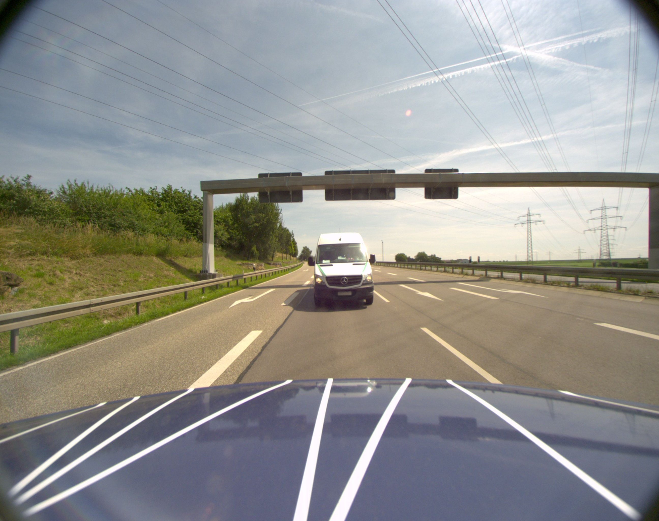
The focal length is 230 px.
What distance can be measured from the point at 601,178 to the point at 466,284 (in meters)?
10.9

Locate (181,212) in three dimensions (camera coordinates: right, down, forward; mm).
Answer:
(-13342, -4547, 20683)

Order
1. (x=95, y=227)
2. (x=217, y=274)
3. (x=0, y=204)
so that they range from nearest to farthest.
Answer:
(x=0, y=204) → (x=95, y=227) → (x=217, y=274)

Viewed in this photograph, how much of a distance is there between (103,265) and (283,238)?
2733 cm

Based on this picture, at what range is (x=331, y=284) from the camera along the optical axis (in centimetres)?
682

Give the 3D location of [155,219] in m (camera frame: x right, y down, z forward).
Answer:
(-12.27, -3.02, 16.19)

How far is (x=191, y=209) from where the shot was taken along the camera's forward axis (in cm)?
2092

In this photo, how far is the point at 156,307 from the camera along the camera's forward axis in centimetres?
936

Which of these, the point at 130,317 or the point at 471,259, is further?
the point at 471,259

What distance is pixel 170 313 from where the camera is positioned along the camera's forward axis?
758cm

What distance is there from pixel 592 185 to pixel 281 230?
3263cm

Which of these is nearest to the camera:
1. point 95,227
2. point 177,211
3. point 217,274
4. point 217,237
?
point 95,227

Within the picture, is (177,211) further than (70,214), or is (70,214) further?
(177,211)

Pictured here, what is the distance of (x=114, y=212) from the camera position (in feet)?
44.7

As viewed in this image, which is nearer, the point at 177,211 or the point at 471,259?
the point at 471,259

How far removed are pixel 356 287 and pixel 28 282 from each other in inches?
403

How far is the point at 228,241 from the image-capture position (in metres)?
24.4

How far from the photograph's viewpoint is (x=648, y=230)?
14.6 meters

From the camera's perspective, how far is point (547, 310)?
6.59 metres

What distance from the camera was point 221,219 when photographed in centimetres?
2512

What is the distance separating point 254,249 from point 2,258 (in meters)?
22.8

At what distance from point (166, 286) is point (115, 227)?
194 inches

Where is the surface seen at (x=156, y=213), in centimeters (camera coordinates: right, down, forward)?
(-1344, -380, 1788)
